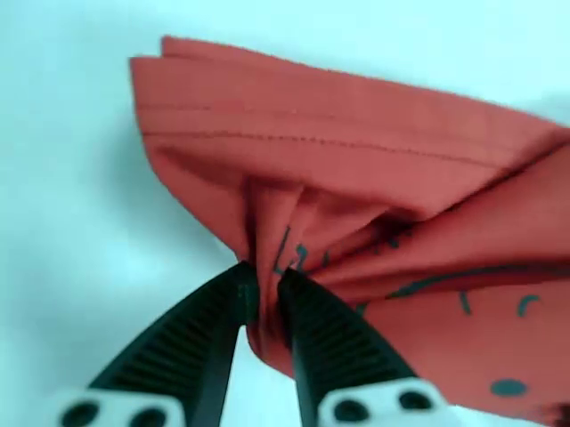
Is point 34,294 more in the foreground than point 334,348?
A: No B: Yes
A
From point 28,43, how far is point 293,311?
A: 34 centimetres B: 24 centimetres C: 16 centimetres D: 11 centimetres
C
If I'm looking through this camera, how far away is point 168,342?
A: 17 centimetres B: 9 centimetres
B
How far into the scene is point 293,311, counting from the camera?
A: 7 centimetres B: 17 centimetres C: 26 centimetres D: 11 centimetres
D
Straight-line distance, point 87,339 to point 343,50?
A: 10 centimetres B: 18 centimetres
B
